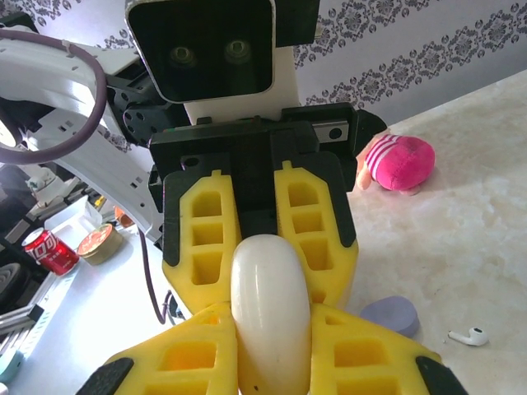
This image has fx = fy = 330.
Question: How far ahead of the fingertips is the white earbud near 476,337, measured along the gripper's pointing direction?
Answer: In the pointing direction, the distance still to close between the jaws and the white earbud near 476,337 is 14.3 centimetres.

Question: Shift the hand to face the white earbud near 476,337: how much over and up or down?
Answer: In its own frame, the gripper should go toward the white earbud near 476,337 by 19.8 centimetres to the right and 17.2 centimetres down.

